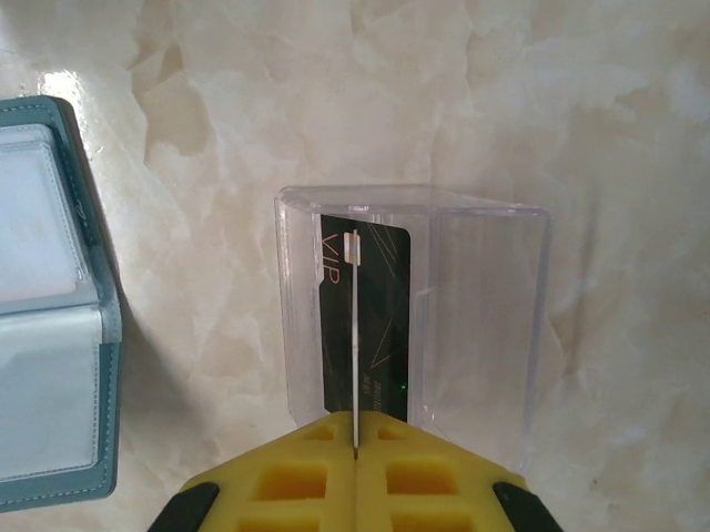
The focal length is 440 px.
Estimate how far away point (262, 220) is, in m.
0.179
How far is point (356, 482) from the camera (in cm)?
6.4
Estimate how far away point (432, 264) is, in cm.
18.6
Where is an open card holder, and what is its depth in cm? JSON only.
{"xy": [56, 333], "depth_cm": 17.6}
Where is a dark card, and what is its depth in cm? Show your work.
Location: (386, 321)
Edge pixels: (320, 317), (408, 319)
Apparent size = sqrt((408 - 320)^2 + (319 - 317)^2) = 88 px
True size: about 3.0 cm
Depth = focal length * true size / apparent size = 440 * 3.0 / 88 = 15.0 cm
